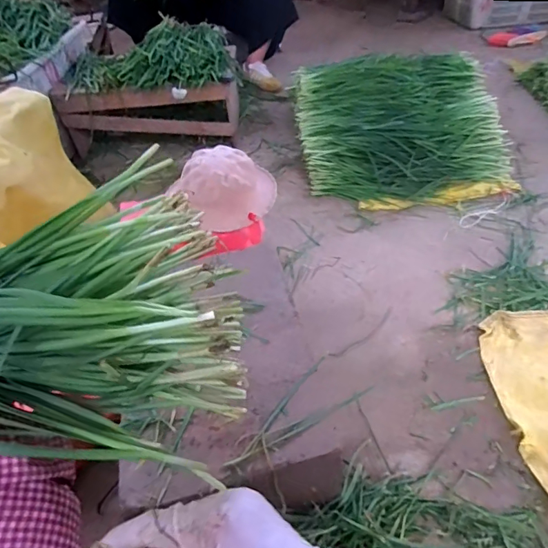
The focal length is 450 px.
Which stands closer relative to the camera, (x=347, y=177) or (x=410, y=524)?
(x=410, y=524)

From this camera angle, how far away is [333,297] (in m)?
1.038

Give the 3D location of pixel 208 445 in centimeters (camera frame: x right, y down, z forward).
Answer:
(-8.7, 22.9, 59.3)

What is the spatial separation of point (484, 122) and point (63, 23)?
4.830 ft

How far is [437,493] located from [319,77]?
1.201 meters

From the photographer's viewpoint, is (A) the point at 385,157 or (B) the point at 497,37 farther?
(B) the point at 497,37

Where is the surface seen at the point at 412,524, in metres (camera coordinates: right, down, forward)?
(0.213, 0.386, 0.684)

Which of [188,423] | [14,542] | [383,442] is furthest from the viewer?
[383,442]

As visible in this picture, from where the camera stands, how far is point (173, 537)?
24.2cm

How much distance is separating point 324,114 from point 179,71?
0.477 metres

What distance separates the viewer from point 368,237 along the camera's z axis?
119.7 centimetres

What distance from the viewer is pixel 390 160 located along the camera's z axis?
129.1 centimetres

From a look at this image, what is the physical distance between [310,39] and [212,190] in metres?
1.954

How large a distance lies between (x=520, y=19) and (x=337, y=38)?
3.102 feet

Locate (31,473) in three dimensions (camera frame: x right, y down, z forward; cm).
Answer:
(-17.0, 14.0, 31.2)

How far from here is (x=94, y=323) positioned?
0.296 metres

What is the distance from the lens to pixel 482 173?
1315 millimetres

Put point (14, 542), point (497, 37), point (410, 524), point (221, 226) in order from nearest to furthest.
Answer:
point (14, 542)
point (410, 524)
point (221, 226)
point (497, 37)

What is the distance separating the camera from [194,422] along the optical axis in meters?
0.619

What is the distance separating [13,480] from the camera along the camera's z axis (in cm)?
30.3

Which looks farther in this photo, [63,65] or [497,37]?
[497,37]

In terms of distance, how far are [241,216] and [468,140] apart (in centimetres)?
77.3

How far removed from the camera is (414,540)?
2.198 ft
